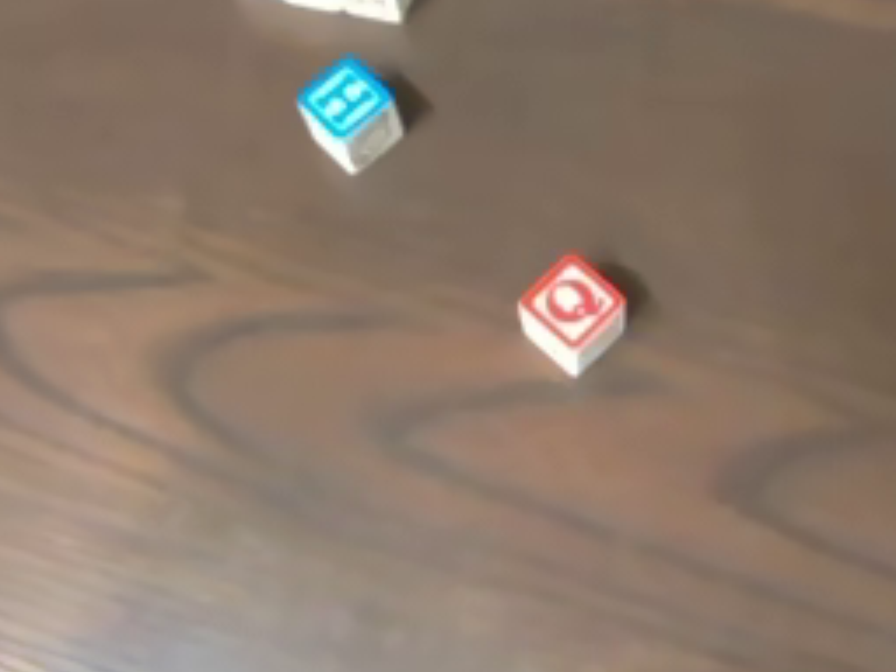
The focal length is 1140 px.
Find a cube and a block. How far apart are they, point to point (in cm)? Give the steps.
Cube: pixel (348, 110), depth ≈ 47.2 cm
Block: pixel (575, 306), depth ≈ 43.2 cm
Offset across the image ≈ 12.4 cm
Depth offset = 47.2 - 43.2 = 4.0 cm
Straight-line distance = √(offset across the image² + depth offset²) = √(12.4² + 4.0²) = 13.0 cm
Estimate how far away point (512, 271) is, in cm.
47.2
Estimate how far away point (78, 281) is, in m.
0.495
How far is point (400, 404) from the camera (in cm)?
45.9
